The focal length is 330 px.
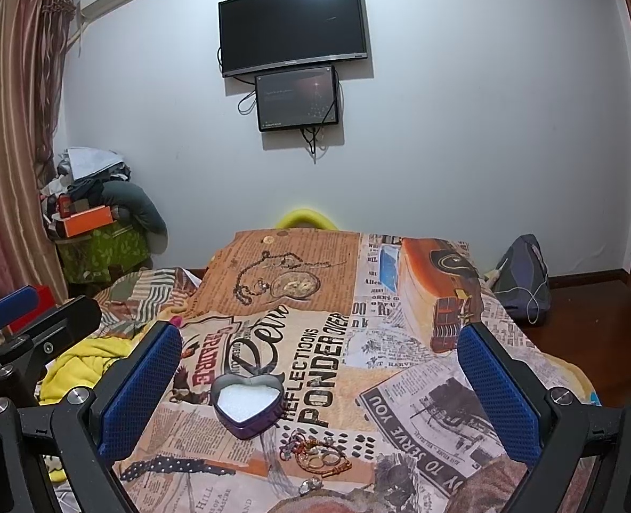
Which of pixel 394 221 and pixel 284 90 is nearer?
pixel 284 90

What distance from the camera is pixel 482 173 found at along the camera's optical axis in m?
1.478

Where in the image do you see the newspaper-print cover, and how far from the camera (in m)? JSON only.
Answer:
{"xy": [434, 404], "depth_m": 0.405}

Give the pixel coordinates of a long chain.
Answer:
(316, 457)

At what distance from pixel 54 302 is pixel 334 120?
1.520m

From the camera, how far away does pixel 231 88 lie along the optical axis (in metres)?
1.528

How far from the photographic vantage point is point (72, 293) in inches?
64.22

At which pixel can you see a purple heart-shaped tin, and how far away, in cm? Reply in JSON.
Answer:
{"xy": [248, 402], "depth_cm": 40.7}

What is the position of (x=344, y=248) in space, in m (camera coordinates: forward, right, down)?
(0.975, 0.084, -0.023)

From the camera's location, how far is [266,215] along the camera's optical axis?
175.2 centimetres

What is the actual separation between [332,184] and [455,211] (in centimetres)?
65.5

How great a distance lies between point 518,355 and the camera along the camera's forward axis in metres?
0.460

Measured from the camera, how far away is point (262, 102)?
146.2 cm

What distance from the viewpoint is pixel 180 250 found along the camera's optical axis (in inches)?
75.63

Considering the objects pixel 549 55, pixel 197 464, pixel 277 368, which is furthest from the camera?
pixel 549 55

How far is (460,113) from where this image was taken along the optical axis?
139.2 centimetres

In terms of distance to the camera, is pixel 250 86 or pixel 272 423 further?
pixel 250 86

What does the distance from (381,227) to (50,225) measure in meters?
1.886

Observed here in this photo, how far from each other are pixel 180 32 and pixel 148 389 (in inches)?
79.09

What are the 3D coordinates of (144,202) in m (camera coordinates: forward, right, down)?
(1.681, -0.978, -0.295)
